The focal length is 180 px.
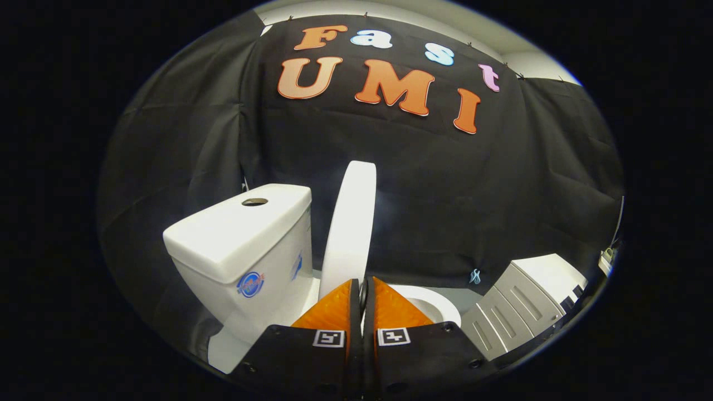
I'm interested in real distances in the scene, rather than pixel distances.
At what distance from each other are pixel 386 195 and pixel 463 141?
59.0 cm

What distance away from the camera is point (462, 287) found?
3.923 feet

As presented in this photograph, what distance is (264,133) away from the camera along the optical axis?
0.82 m

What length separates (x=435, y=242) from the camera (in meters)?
1.06

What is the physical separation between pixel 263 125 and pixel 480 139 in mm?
1257

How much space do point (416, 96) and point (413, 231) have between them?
88.4cm

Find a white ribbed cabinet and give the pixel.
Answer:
(523,303)

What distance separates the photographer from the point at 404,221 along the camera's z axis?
3.306ft

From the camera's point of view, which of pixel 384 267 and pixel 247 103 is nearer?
pixel 247 103

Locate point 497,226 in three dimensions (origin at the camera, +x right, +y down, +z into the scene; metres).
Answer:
(0.956, 0.146, 1.007)

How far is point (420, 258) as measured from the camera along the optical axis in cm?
108.9

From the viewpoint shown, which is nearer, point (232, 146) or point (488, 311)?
point (488, 311)

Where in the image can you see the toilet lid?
(351,223)

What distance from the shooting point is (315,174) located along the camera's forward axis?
917 millimetres

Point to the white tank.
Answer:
(239, 239)

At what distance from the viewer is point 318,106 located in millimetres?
772

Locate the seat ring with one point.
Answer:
(434, 303)

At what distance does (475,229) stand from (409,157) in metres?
0.70

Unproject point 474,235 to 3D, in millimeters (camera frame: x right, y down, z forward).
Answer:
(766, 210, 1050)

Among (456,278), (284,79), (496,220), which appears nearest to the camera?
(284,79)

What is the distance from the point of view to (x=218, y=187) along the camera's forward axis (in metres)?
0.72

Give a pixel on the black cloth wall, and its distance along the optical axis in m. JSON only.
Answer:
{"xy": [445, 195], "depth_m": 0.963}
